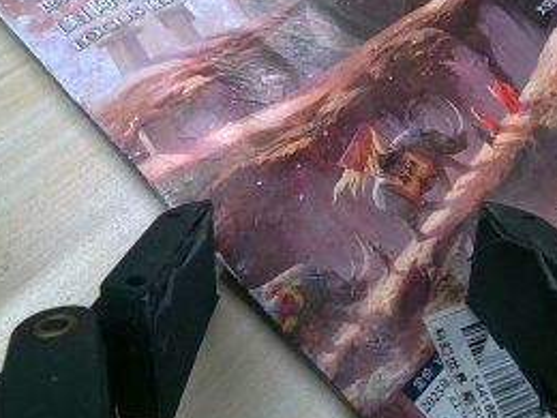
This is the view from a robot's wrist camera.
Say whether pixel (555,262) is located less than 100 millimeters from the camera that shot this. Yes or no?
yes
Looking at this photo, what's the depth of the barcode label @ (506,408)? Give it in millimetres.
98 millimeters
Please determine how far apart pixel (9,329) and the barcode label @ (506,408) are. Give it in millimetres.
108 millimeters
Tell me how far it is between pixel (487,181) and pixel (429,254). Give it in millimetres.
27 millimeters
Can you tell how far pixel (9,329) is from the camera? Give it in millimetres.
101 millimeters
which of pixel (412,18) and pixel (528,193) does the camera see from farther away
pixel (412,18)
